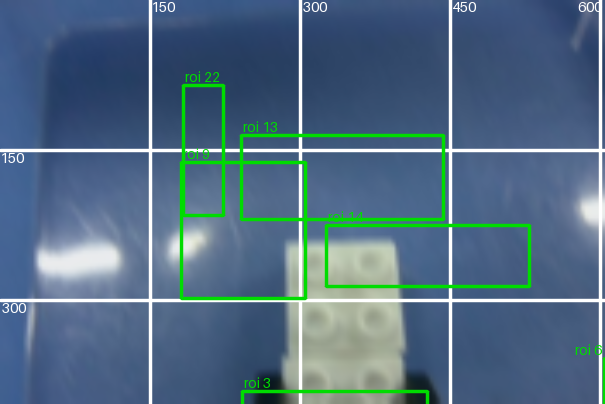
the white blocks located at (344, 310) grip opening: 0.03 metres.
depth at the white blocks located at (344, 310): 0.15 metres.
